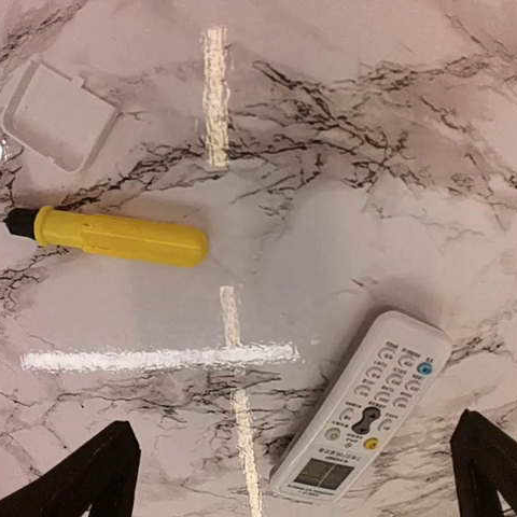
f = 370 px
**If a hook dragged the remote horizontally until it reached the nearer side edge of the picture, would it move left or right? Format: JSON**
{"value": "right"}

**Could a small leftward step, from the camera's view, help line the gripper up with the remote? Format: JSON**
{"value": "no"}

